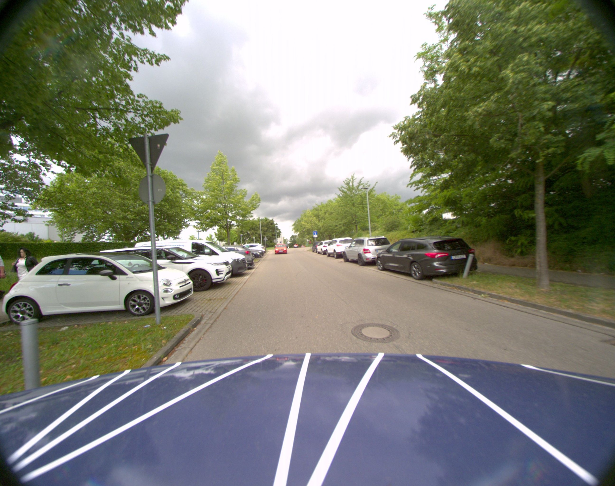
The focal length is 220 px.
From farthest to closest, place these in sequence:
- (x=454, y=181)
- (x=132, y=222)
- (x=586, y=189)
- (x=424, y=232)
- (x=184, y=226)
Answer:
(x=184, y=226) > (x=132, y=222) > (x=424, y=232) > (x=586, y=189) > (x=454, y=181)

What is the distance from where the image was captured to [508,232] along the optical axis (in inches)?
382

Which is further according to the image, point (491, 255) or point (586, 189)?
point (491, 255)

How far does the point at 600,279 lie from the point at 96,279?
12.5m

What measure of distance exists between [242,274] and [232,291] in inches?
93.2

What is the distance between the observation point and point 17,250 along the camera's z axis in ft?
52.2

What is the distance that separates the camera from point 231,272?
8.44 meters

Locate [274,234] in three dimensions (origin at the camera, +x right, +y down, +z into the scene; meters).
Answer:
(-12.27, -4.10, 77.73)

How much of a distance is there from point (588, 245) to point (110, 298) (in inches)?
501

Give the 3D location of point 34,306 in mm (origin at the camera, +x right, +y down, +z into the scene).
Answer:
(-5868, 1315, 4614)

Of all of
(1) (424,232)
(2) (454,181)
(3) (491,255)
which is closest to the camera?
(2) (454,181)

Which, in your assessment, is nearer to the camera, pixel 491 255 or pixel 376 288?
pixel 376 288

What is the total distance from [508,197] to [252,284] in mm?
11750

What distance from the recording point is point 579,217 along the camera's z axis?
22.1 ft

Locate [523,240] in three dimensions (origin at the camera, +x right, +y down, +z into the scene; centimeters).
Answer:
(819, -17, 822)

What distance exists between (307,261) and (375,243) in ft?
23.7

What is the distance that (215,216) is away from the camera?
16181 mm

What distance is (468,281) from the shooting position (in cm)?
638

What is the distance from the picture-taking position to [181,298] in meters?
5.43

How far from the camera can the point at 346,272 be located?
1139 centimetres

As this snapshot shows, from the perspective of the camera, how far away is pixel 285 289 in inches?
307

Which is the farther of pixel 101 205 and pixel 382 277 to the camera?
pixel 101 205

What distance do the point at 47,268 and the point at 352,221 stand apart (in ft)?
90.6
